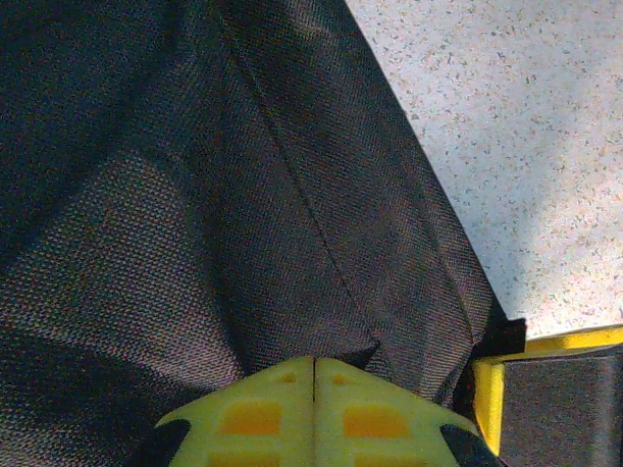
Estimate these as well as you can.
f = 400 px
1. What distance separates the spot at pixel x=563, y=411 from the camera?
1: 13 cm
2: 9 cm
1
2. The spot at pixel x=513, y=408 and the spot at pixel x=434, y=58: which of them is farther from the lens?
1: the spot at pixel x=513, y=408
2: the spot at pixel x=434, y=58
2
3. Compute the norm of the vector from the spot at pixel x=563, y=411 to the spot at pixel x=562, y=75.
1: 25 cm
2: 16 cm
1
